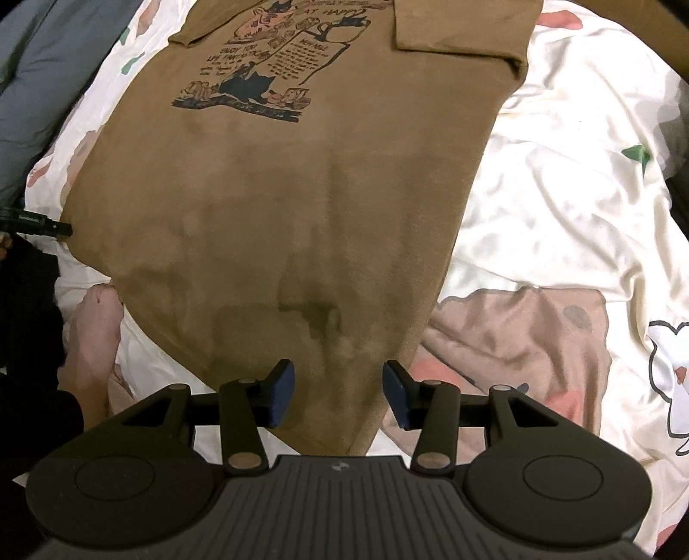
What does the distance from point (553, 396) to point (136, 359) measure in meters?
0.40

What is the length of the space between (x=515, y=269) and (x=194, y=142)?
0.34m

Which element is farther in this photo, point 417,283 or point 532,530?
point 417,283

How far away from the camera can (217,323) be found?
25.9 cm

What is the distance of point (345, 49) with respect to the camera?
0.28 m

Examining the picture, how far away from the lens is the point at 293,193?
261 mm

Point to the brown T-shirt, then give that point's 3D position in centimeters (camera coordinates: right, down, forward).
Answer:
[302,207], at (-3.5, -7.0, 25.6)

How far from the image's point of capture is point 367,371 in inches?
8.73

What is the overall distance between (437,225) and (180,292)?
9.16 inches

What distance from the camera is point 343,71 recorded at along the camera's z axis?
0.27 meters

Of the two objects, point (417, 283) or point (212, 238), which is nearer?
point (417, 283)

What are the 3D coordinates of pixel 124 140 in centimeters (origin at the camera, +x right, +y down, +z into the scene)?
(-31.6, -21.9, 34.1)

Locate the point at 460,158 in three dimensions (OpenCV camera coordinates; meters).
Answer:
(0.092, -0.107, 0.227)

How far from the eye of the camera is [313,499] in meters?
0.05

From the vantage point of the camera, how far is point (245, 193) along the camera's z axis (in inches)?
10.75

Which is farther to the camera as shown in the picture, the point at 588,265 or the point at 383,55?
the point at 383,55

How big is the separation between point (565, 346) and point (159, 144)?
18.33 inches

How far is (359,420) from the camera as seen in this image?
0.716 feet
